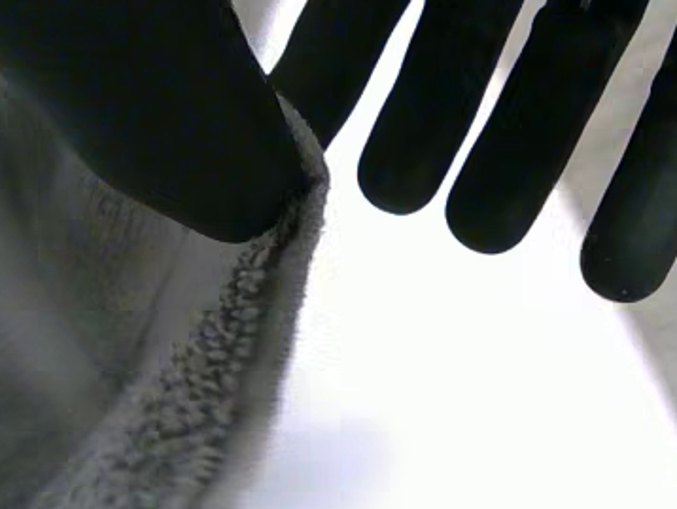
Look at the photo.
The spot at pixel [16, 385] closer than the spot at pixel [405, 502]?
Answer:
yep
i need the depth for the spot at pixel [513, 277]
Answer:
about 20.4 inches
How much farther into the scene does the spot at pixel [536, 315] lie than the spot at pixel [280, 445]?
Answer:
about 8.3 inches
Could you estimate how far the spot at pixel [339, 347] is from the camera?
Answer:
about 14.1 inches
